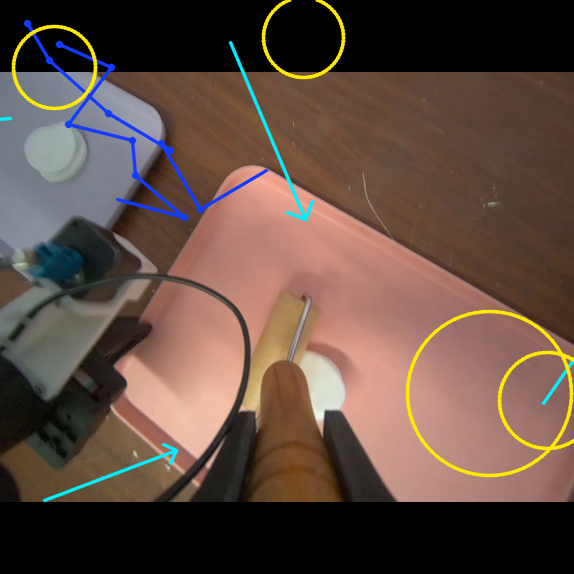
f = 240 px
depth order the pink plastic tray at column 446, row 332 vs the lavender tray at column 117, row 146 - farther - The lavender tray
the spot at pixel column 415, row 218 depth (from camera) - 25.1 centimeters
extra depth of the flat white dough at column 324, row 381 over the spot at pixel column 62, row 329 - 7.6 centimeters
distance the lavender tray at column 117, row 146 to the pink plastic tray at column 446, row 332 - 39.5 centimeters
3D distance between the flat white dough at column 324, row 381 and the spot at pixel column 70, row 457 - 18.0 centimeters
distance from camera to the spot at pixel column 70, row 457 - 14.3 centimeters
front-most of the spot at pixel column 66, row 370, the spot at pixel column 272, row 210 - The spot at pixel column 66, row 370
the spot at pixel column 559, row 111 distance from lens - 26.2 centimeters
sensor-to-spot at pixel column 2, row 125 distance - 27.9 centimeters
